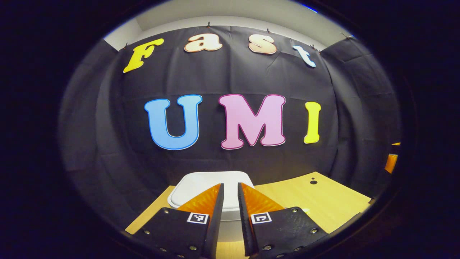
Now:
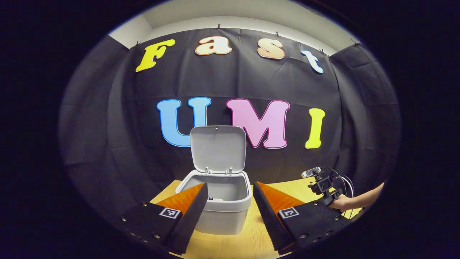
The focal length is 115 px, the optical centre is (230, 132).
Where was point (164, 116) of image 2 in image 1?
[153, 117]
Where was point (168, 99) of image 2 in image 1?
[156, 99]
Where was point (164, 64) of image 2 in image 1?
[152, 63]
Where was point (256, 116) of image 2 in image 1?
[251, 112]
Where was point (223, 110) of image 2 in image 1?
[215, 108]
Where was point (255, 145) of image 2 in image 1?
[252, 143]
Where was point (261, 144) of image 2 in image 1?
[259, 141]
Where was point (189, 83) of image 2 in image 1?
[179, 81]
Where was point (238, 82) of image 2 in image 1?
[230, 78]
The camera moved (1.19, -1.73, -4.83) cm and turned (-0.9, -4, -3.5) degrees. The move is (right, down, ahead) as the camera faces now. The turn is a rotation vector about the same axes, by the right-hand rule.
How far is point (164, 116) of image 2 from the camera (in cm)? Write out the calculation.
In image 1: (153, 117)
Lens distortion: too large to triangulate
Depth ≈ 60.2 cm
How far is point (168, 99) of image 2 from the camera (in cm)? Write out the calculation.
In image 1: (156, 99)
Lens distortion: too large to triangulate
Depth ≈ 59.2 cm
